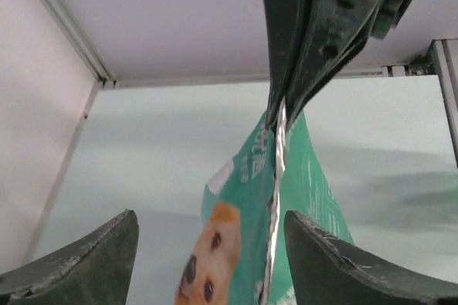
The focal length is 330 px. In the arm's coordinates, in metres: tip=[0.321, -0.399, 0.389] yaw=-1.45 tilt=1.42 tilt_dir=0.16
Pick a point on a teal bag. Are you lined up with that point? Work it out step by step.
Teal bag: pixel (220, 285)
Where the gripper would land if it went straight down: (237, 264)
Gap right in the image ≈ -0.014 m
Gap up in the image ≈ -0.008 m
Image right, in the arm's axes = (cos(yaw), sin(yaw)) = (cos(-1.45), sin(-1.45)) = (0.121, -0.993)
Image up, in the arm's axes = (-sin(yaw), cos(yaw)) = (0.993, 0.121)
Move = gap right * image right + gap up * image up = -0.014 * (0.121, -0.993) + (-0.008) * (0.993, 0.121) = (-0.010, 0.013) m
Target = tip + move = (0.321, -0.399) + (-0.010, 0.013) = (0.311, -0.386) m
Distance to move = sqrt((-0.010)^2 + 0.013^2) = 0.016 m
Lined up (within 0.02 m)? 0.016 < 0.02, so yes
